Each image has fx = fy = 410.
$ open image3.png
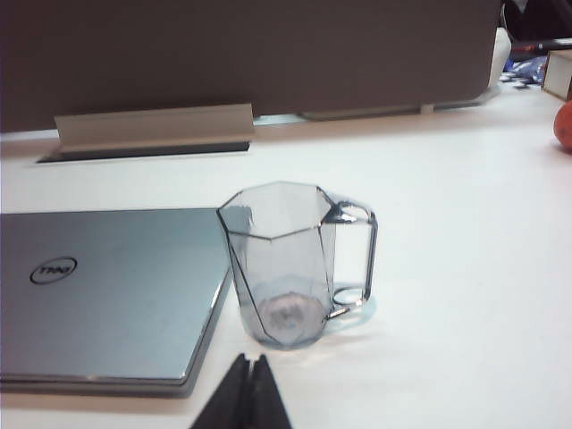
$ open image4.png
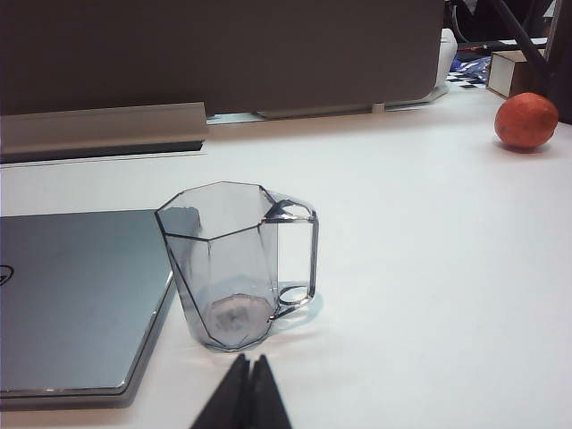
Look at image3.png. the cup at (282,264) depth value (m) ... 0.26
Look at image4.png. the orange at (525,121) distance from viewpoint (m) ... 0.55
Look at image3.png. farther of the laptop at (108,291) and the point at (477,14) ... point at (477,14)
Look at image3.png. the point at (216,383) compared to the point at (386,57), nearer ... point at (216,383)
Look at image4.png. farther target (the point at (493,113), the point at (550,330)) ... point at (493,113)
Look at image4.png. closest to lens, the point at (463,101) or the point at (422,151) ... point at (422,151)
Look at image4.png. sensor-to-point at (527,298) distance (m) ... 0.32
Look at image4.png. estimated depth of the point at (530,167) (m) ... 0.53
